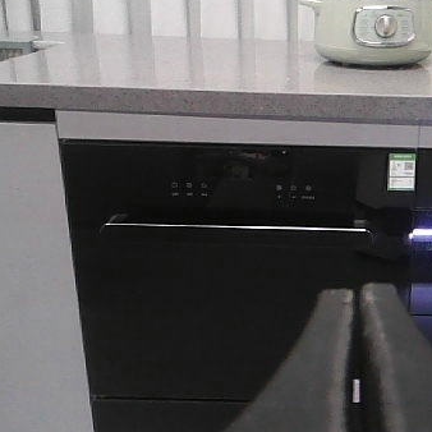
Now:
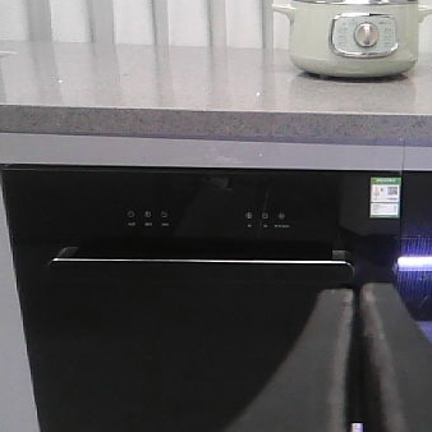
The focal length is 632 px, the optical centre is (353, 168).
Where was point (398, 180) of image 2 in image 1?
[413, 157]
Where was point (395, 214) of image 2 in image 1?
[411, 187]
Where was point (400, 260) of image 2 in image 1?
[415, 230]
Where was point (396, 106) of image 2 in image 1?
[413, 90]
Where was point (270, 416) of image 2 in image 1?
on the gripper
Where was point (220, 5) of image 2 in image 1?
[249, 0]
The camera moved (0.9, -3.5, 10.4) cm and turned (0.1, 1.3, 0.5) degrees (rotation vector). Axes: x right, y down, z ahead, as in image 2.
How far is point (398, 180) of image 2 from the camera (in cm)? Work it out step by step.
Match in image 1: (413, 157)
Lens distortion: small
With the camera's turn undone = (413, 157) rotated by (-0.1, -1.3, -0.5) degrees = (398, 158)
Parallax in y = 158 - 180 = -22 px
Pixels from centre = 158 - 168 = -10 px
Depth = (focal length · move down - pixels from centre · move ahead) / parallax = (632 · (-3.5) - (-10) · 10.4) / (-22) = (-2212 - (-104)) / (-22) = -2108 / (-22) = 95.8 cm
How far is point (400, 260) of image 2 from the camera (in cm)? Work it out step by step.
Match in image 1: (415, 230)
Lens distortion: small
With the camera's turn undone = (415, 230) rotated by (-0.1, -1.3, -0.5) degrees = (401, 231)
Parallax in y = 231 - 260 = -29 px
Pixels from centre = 231 - 168 = 63 px
Depth = (focal length · move down - pixels from centre · move ahead) / parallax = (632 · (-3.5) - 63 · 10.4) / (-29) = (-2212 - 655.2) / (-29) = -2867.2 / (-29) = 98.9 cm
